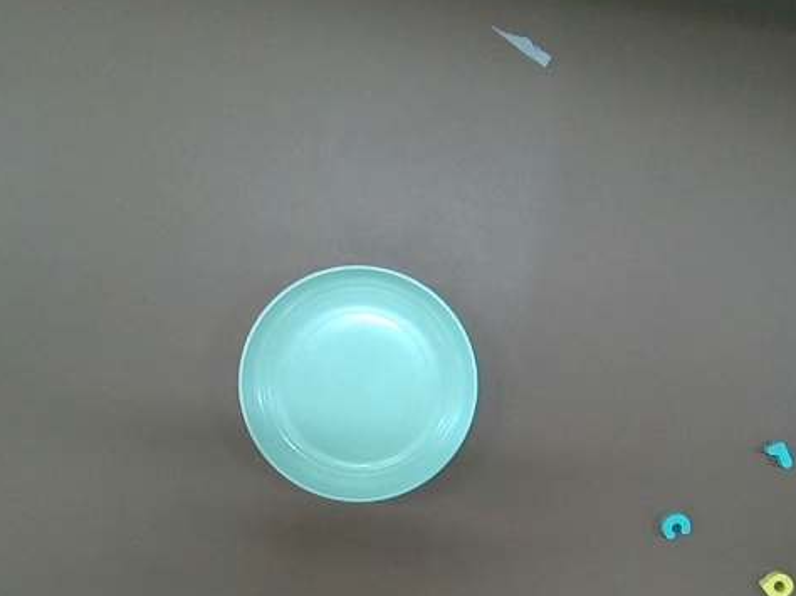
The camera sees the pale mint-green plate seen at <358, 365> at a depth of 22.0 in.
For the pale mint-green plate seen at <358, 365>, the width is 7.8 in.
